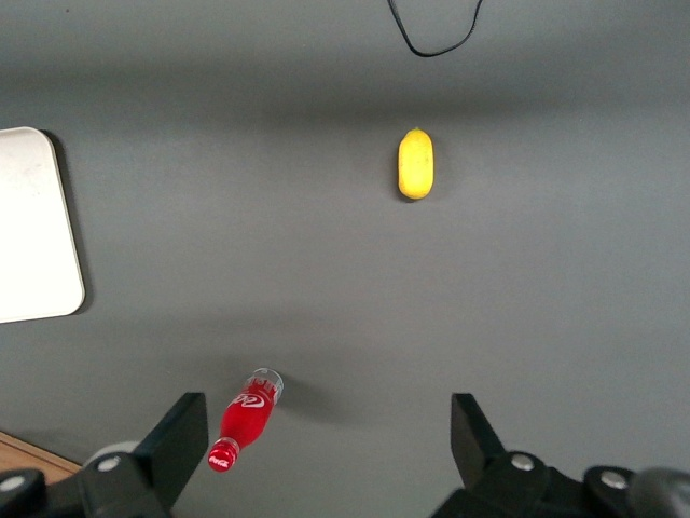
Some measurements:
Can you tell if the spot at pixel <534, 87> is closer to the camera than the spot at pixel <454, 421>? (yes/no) No.
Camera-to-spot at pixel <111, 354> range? It's roughly 61.6 centimeters from the lens.
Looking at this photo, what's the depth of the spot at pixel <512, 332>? About 58.9 centimeters.
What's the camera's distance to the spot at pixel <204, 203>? 57.4 centimeters or so.
